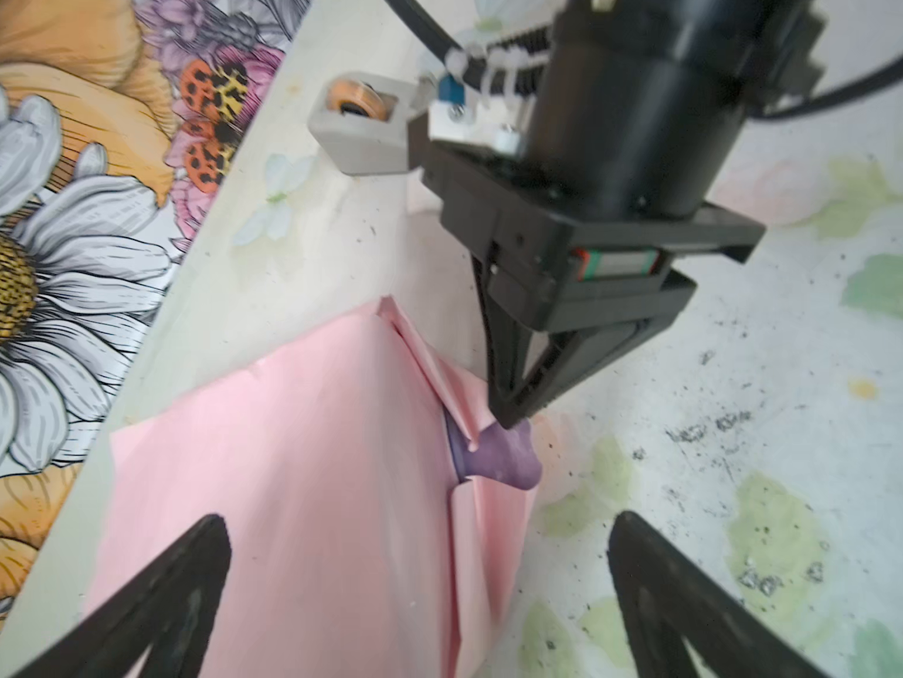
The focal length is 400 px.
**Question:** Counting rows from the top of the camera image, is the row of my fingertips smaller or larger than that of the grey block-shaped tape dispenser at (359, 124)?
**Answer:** larger

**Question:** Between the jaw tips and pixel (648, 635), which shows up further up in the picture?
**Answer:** the jaw tips

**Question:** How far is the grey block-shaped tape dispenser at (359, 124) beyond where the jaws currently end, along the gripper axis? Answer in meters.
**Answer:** 0.264 meters

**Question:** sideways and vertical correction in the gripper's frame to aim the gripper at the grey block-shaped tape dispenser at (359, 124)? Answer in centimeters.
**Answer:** left: 4.2 centimeters, up: 7.3 centimeters

